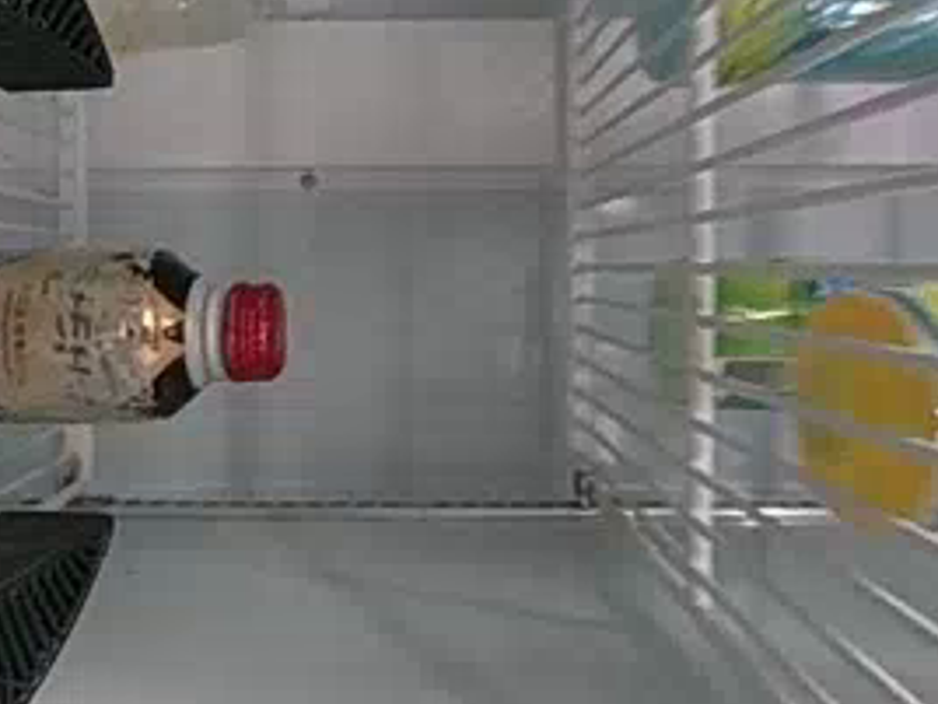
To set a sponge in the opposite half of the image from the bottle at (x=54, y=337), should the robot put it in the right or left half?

right

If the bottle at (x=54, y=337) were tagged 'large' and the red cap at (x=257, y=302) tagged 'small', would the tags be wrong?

no

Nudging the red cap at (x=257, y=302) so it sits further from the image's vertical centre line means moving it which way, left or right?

left

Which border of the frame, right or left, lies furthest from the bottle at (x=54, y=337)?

right

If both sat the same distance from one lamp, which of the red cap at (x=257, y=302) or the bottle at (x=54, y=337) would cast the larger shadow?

the bottle

